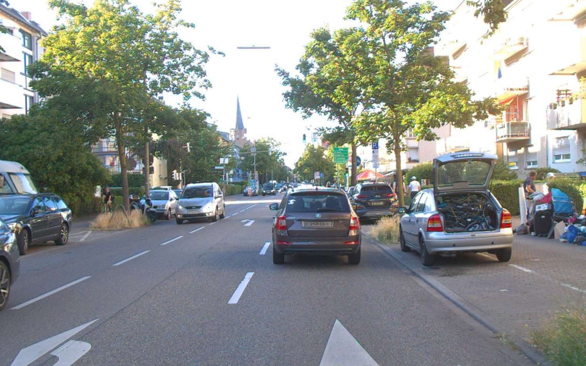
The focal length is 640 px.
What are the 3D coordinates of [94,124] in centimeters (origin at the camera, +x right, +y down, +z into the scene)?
(-736, -204, 2373)

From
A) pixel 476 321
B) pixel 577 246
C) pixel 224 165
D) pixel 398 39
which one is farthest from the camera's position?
pixel 224 165

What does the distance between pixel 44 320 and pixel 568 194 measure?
44.2ft

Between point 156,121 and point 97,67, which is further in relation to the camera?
point 156,121

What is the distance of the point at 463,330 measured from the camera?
665cm

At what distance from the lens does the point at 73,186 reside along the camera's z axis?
104 ft

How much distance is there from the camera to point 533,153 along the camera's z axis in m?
39.4

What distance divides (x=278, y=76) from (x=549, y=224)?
2218 cm

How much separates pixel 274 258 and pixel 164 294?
174 inches

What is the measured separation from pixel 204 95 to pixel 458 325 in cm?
2375

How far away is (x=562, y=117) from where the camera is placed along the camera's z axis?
30.9m

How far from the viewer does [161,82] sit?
96.0 feet

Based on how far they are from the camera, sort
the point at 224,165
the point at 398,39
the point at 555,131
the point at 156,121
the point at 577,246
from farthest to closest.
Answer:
the point at 224,165 > the point at 555,131 > the point at 156,121 > the point at 398,39 > the point at 577,246

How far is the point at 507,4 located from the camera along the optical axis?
6102 millimetres

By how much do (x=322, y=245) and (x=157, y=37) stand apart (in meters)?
14.7

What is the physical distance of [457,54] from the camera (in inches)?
2157

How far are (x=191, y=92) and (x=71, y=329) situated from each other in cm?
2263

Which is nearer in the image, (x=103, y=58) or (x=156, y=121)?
(x=103, y=58)

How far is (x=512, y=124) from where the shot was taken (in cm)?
3967

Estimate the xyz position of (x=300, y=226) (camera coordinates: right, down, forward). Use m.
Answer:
(0.13, 0.75, 11.41)

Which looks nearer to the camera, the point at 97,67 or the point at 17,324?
the point at 17,324

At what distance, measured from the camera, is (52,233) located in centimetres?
1792

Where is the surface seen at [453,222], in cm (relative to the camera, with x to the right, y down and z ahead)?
(310, 73, 1217)
